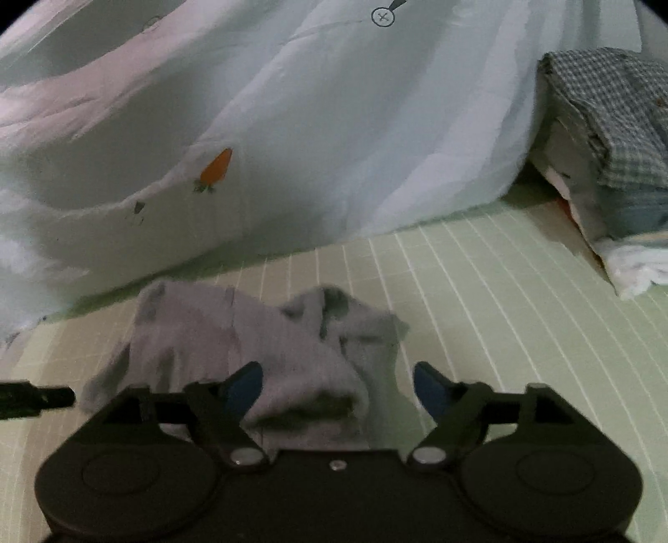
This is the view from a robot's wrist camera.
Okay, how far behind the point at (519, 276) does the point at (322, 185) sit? The point at (322, 185) sits 7.1 centimetres further back.
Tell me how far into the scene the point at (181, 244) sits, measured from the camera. 42.8 centimetres or so.
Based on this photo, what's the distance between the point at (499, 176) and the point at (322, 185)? 25.9 centimetres
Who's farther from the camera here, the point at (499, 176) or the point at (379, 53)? That would be the point at (499, 176).
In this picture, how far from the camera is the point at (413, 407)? I'd say 24.4 centimetres.
